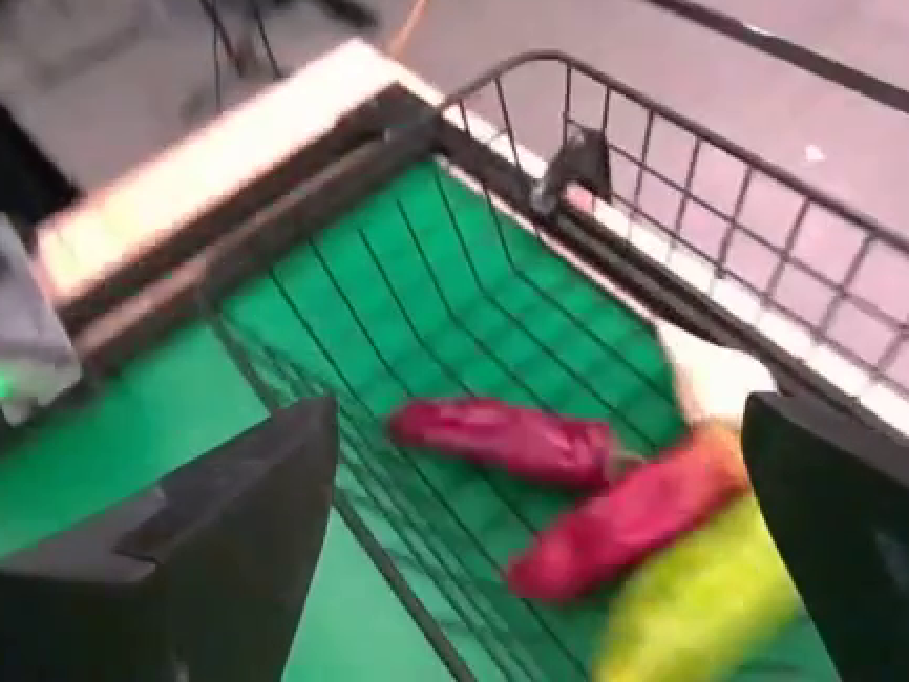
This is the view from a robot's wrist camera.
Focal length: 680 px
Looking at the image, is the red pepper seen at (555, 450) situated on the gripper's left or right? Reply in plain English. From what I can see, right.
What's the forward offset of the red pepper seen at (555, 450) from the fingertips along the tool axis? Reply in plain English. Around 19.8 centimetres to go.
wrist cam: the red pepper seen at (555, 450) above or below the jaws' center line, how far
Reply in plain English. Go 13.2 centimetres down.
